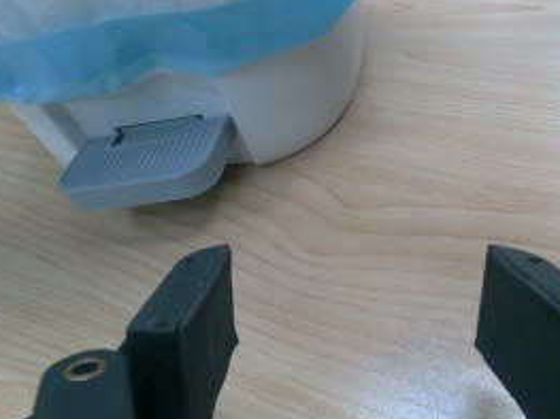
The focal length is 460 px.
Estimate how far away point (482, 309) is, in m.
0.105
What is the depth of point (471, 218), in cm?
16.3
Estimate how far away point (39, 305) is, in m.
0.184
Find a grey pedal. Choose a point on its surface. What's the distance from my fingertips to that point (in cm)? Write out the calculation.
Where the fingertips would meet: pixel (352, 288), depth ≈ 11.2 cm
Grey pedal: pixel (147, 160), depth ≈ 17.6 cm
Forward = object depth − fingertip depth = 17.6 − 11.2 = 6.4 cm
Right of the fingertips ≈ -7.3 cm
Down from the fingertips ≈ -4.4 cm
Total distance = √(forward² + right² + down²) = √(6.4² + (-7.3)² + (-4.4)²) = 10.7 cm
